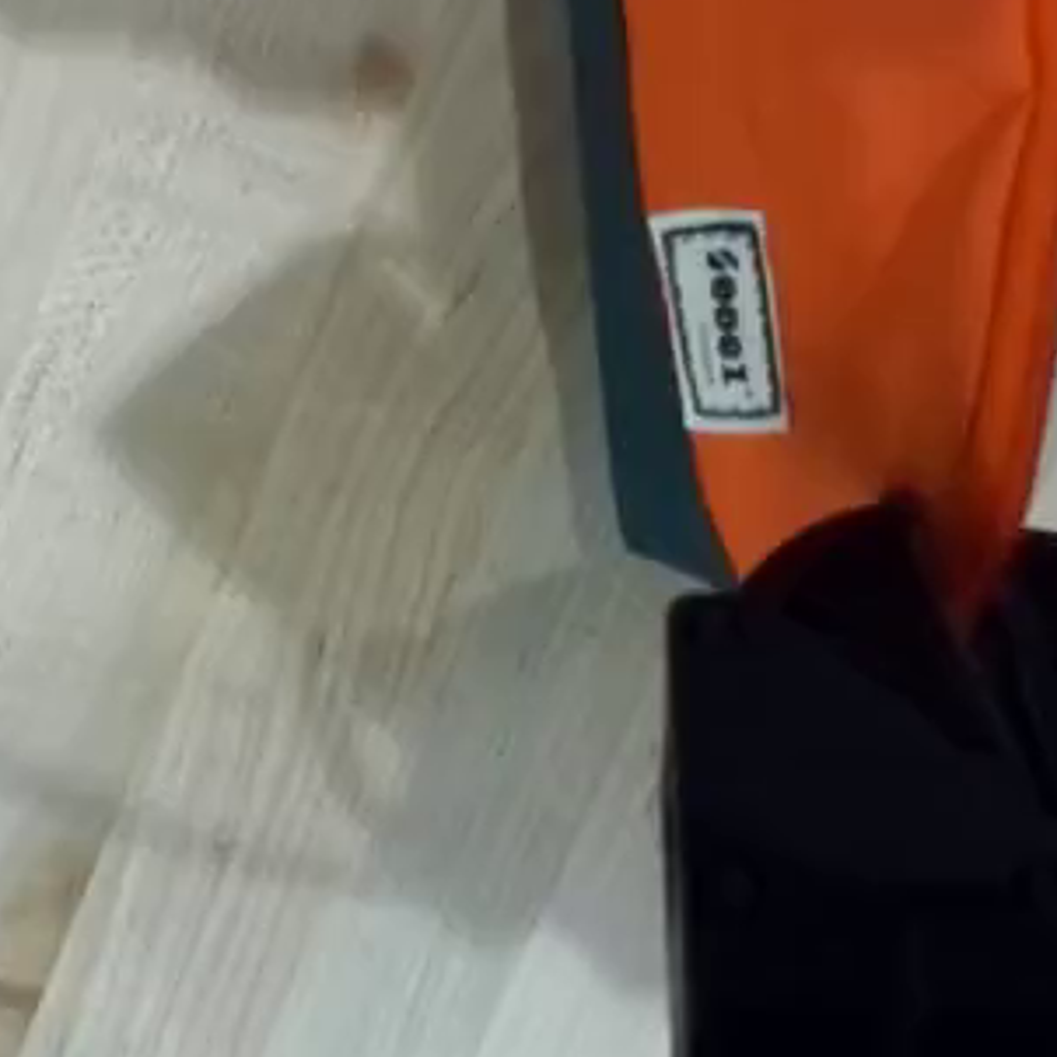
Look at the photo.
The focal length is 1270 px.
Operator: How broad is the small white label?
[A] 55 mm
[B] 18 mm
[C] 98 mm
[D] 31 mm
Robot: [B]
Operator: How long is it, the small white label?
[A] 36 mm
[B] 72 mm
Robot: [A]
